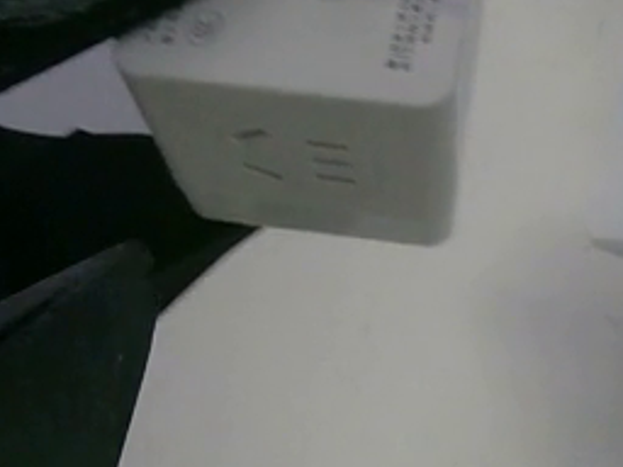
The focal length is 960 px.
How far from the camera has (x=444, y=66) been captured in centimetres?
15.7

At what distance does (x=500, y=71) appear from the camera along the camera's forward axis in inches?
16.57

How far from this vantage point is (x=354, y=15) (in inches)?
6.39

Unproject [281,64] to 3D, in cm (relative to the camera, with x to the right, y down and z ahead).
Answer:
(-0.5, -2.8, 16.1)

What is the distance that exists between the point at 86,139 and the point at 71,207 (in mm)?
19

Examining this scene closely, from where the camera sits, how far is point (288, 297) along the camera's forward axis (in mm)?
537

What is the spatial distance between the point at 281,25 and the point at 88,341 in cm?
6.3

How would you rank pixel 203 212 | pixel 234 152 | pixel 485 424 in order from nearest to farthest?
1. pixel 234 152
2. pixel 203 212
3. pixel 485 424

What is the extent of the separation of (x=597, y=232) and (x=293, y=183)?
0.498 feet

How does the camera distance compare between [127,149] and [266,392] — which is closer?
[127,149]

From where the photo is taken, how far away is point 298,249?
54.3 cm

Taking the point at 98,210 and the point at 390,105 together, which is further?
the point at 98,210

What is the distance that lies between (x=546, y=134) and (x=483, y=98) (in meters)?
0.05

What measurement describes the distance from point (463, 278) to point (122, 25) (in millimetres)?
269

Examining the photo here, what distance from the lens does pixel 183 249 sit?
0.21 meters

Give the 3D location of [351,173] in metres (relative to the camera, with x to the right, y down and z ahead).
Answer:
(0.008, -0.011, 0.180)

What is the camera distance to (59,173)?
234mm

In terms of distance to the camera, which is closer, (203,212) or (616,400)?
(203,212)

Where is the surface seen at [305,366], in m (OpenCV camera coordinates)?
(-0.002, 0.067, 0.505)

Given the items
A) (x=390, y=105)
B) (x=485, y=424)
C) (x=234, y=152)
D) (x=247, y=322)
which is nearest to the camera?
(x=390, y=105)

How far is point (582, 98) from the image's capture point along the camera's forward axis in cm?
36.9

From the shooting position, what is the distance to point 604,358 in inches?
12.97

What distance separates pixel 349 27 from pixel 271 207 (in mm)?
51
